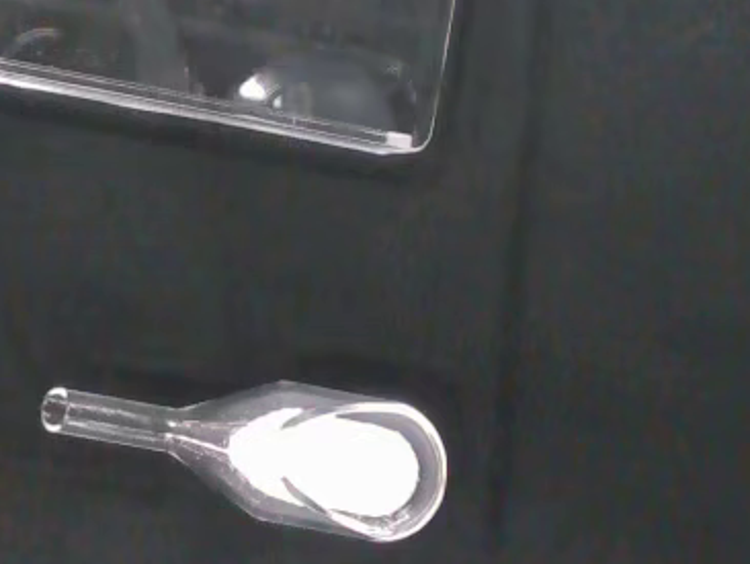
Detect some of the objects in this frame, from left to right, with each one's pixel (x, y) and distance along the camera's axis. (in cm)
1. glass weighing funnel: [283, 452], 32.5 cm
2. white powder: [357, 468], 32.5 cm

